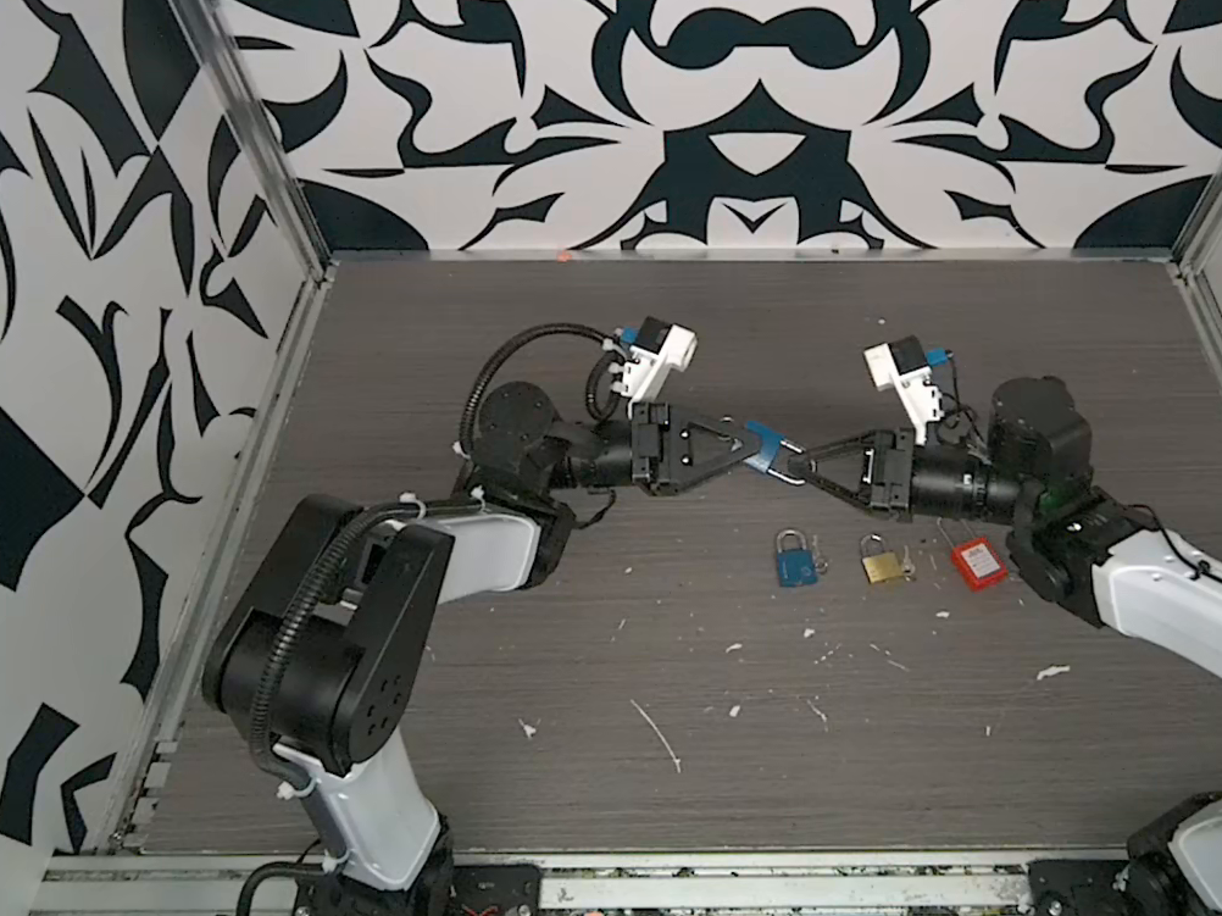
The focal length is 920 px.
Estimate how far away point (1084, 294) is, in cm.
125.3
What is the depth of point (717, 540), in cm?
97.1
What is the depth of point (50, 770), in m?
0.78
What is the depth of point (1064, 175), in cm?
119.4
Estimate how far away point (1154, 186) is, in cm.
120.9
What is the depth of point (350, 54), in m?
1.04
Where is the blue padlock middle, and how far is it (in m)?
(798, 566), 0.950 m
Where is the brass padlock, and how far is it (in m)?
(879, 564), 0.964 m
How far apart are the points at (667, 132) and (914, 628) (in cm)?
64.7
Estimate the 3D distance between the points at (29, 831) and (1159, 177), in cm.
136.6
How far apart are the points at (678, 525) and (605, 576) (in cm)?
9.2
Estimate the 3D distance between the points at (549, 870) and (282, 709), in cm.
41.1
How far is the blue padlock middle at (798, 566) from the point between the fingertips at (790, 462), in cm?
22.6
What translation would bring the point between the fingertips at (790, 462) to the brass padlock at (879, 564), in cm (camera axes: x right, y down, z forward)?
11.0, 12.9, 19.8
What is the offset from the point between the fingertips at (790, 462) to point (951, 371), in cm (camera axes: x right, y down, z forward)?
13.0, -7.6, -1.2
